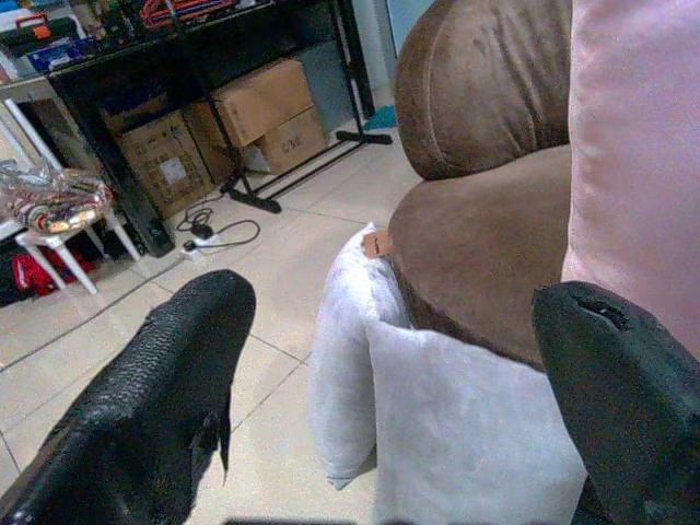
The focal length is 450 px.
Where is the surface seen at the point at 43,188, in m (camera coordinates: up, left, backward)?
(0.245, 1.036, -1.469)

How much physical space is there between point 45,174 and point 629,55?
5.593 feet

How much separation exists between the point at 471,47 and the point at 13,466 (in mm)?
1356

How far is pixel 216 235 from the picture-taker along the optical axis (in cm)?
172.1

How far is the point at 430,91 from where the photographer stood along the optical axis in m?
0.738

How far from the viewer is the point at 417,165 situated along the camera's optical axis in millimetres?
832

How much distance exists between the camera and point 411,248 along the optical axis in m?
0.672

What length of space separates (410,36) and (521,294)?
20.21 inches

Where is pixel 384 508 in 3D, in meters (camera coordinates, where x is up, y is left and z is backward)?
(-0.313, -0.037, -0.565)

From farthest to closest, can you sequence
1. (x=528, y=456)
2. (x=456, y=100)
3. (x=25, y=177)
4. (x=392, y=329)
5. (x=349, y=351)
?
(x=25, y=177)
(x=456, y=100)
(x=349, y=351)
(x=392, y=329)
(x=528, y=456)

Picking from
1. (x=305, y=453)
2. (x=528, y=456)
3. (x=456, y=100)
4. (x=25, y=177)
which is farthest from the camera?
(x=25, y=177)

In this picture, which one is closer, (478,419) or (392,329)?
(478,419)

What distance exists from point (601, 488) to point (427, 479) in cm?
45.6

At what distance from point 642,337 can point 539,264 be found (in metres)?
0.486

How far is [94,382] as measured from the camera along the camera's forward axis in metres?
0.063

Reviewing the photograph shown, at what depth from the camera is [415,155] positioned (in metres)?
0.813

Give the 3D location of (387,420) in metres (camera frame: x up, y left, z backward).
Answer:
(-0.190, -0.039, -0.535)

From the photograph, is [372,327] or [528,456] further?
[372,327]

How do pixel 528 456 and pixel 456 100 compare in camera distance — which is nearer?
pixel 528 456

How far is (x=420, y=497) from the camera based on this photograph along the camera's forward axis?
0.496 meters

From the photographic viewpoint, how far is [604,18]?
0.816 feet

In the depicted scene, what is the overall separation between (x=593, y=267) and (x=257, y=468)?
2.594 ft

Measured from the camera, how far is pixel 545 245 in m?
0.543
